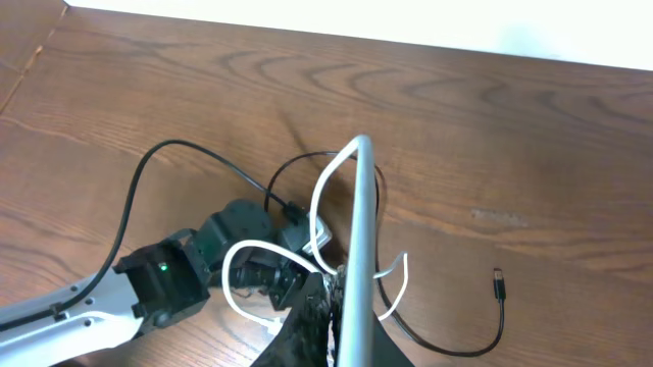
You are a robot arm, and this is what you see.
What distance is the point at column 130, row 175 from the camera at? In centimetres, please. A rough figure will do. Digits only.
66
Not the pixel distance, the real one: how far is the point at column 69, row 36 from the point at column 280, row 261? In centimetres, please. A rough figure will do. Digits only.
86
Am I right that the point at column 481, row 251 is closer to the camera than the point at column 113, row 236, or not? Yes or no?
yes
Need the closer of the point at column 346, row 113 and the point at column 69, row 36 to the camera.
point at column 346, row 113
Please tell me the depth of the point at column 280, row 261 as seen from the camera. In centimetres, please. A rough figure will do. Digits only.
43
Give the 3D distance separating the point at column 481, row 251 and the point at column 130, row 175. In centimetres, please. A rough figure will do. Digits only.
66
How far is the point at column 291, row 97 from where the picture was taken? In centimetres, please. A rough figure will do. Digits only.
65
